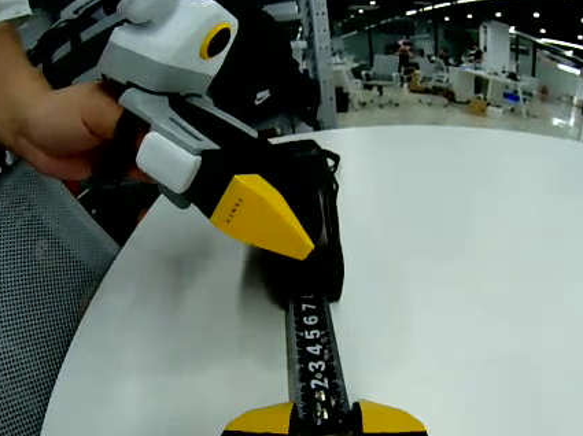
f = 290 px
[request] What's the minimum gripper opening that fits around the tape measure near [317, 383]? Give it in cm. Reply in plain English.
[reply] The physical width of the tape measure near [317, 383] comes out to 2.3 centimetres.
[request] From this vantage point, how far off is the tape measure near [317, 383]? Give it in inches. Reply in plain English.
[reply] The tape measure near [317, 383] lies at roughly 4.7 inches from the camera.
